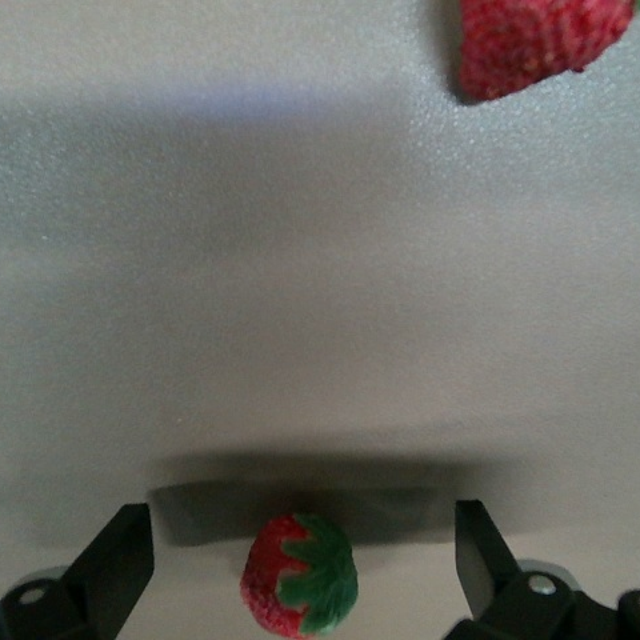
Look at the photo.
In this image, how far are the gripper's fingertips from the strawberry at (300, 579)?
approximately 3.4 cm
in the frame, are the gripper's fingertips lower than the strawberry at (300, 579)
no
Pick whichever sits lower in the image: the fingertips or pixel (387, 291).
the fingertips
